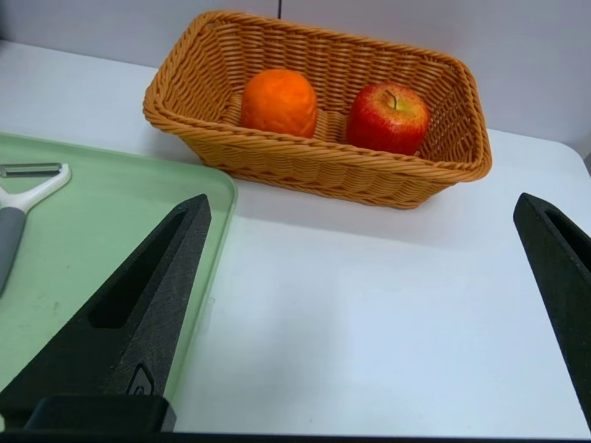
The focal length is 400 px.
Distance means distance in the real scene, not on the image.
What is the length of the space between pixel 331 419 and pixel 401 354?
0.07m

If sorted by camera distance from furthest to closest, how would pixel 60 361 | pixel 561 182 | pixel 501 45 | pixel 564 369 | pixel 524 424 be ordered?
pixel 561 182, pixel 501 45, pixel 564 369, pixel 524 424, pixel 60 361

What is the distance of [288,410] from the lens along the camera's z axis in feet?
0.90

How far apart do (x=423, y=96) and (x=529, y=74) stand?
12.6cm

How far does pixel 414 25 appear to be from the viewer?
416 mm

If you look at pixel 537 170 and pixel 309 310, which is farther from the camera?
pixel 537 170

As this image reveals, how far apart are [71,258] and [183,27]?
281 millimetres

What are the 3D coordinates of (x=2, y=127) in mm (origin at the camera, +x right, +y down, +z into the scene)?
(-290, -94, 419)

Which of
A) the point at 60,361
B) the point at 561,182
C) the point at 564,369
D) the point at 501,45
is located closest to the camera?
the point at 60,361

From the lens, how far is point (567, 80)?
436mm

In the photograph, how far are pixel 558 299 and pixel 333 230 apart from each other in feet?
0.93

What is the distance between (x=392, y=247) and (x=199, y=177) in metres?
0.20

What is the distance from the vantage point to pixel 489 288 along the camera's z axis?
347 millimetres

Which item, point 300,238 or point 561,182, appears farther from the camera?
point 561,182

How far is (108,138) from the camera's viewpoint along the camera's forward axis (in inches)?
16.63

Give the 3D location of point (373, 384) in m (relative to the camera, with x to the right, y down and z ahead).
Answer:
(0.058, 0.120, 0.288)

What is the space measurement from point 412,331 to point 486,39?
0.32m

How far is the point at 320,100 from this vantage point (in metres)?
0.47

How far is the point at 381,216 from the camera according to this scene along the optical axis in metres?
0.39

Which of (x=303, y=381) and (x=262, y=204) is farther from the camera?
(x=262, y=204)

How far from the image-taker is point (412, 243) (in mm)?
371

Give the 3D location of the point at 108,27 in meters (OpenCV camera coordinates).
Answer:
(-0.211, -0.221, 0.471)

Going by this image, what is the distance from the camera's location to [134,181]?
38.6 cm
